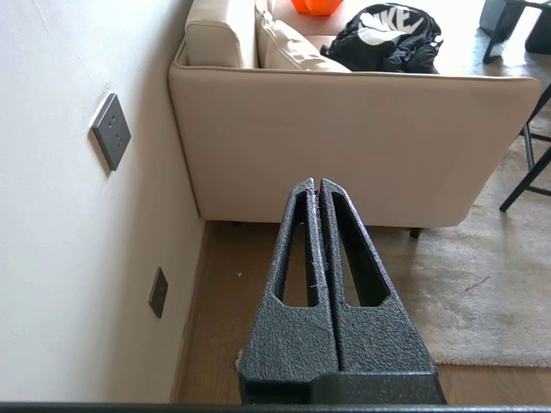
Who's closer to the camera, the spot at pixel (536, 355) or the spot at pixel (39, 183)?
the spot at pixel (39, 183)
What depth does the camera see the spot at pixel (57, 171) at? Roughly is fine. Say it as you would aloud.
four hundred thirty-two millimetres
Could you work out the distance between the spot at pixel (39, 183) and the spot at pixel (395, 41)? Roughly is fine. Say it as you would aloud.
one thousand one hundred forty-four millimetres
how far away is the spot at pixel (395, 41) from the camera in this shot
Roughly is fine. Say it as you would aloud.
one thousand two hundred two millimetres
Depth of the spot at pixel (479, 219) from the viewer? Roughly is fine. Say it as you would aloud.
one thousand three hundred ninety-four millimetres
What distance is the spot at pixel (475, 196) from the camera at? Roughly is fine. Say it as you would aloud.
one thousand seventy-six millimetres
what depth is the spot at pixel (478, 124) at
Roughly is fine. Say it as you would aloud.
eight hundred seventy-seven millimetres
